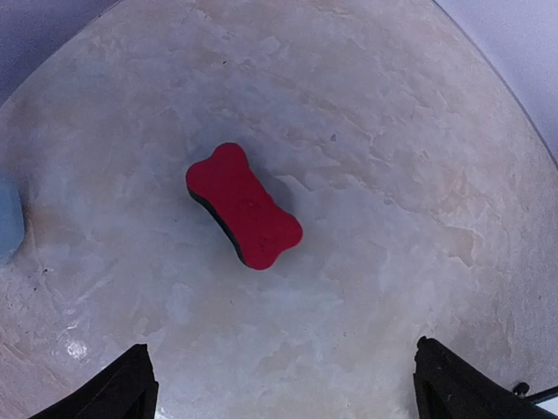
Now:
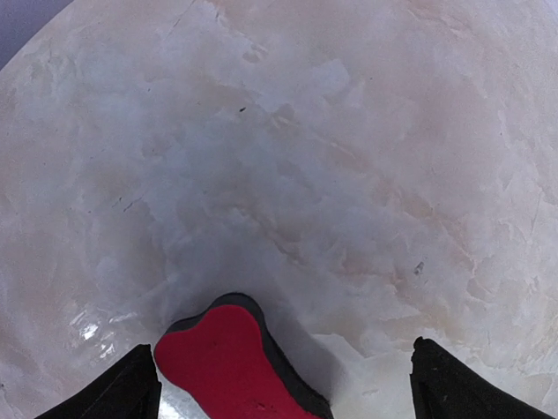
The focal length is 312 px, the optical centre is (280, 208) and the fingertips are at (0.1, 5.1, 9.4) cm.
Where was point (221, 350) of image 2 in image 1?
[225, 168]
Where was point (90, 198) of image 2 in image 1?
[137, 111]
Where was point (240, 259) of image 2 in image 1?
[229, 134]
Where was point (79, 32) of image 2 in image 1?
[120, 26]
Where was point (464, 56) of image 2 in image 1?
[349, 28]
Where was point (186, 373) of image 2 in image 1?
[205, 186]
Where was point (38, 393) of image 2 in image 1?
[82, 263]
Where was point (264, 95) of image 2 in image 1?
[235, 55]
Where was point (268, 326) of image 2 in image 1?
[250, 168]
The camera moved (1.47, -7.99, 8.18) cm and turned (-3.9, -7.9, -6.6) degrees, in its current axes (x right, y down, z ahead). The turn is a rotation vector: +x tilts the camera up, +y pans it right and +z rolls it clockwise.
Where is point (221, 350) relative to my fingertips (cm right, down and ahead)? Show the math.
Match in image 1: (225, 168)
Lens distortion: large, but it has little effect on this depth
Corrected for the turn = (225, 168) rotated by (3.9, 7.9, 6.6) degrees = (274, 143)
Shift in y = 143 − 350 = -207 px
Pixels from centre = 143 − 208 = -65 px
Depth = (focal length × move down − pixels from centre × move ahead) / shift = (312 × (-7.99) − (-65) × 8.18) / (-207) = (-2492.88 − (-531.7)) / (-207) = -1961.18 / (-207) = 9.5 cm
Right of the camera ≈ -1.9 cm
Down from the camera ≈ 4.7 cm
From the fingertips = (right, down, depth) − fingertips = (-1.9, 4.7, 9.5) − (0.1, 5.1, 9.4) = (-2.0, -0.4, 0.1) cm
If I closed now, would that point be between the fingertips? maybe
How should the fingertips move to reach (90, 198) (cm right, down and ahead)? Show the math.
Match in image 1: (137, 111)
Lens distortion: too large to triangulate
Depth by eye ≈ 10.5 cm
Right of the camera ≈ -7.3 cm
Down from the camera ≈ -0.4 cm
From the fingertips = (right, down, depth) − fingertips = (-7.3, -0.4, 10.5) − (0.1, 5.1, 9.4) = (-7.4, -5.5, 1.1) cm
If I closed now, would that point be between the fingertips? no
